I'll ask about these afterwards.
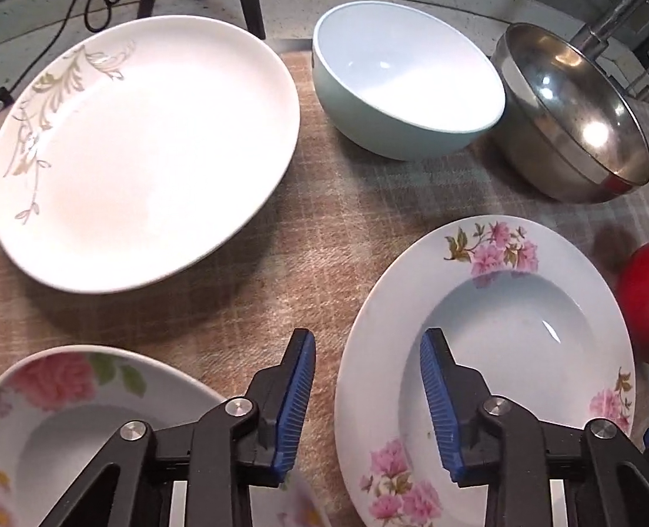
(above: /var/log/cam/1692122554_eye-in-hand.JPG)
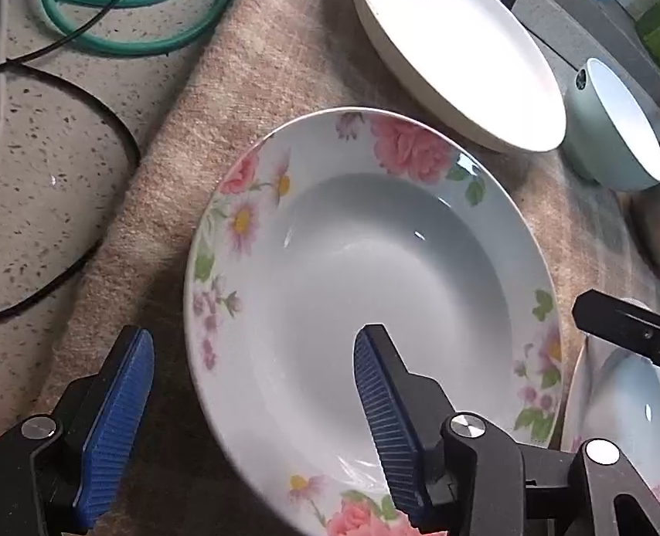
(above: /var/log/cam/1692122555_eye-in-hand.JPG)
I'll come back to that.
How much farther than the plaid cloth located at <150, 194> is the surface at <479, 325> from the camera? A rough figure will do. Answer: 0.05 meters
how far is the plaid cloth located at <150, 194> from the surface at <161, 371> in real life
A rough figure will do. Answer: 0.07 meters
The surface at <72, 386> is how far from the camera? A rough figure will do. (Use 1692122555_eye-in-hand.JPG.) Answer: 0.09 meters
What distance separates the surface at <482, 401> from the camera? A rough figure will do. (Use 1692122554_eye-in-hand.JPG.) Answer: 0.08 meters
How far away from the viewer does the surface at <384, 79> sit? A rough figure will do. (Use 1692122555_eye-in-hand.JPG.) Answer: 0.25 meters
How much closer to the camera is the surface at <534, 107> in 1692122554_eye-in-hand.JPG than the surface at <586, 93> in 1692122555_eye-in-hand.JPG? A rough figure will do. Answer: 0.13 meters
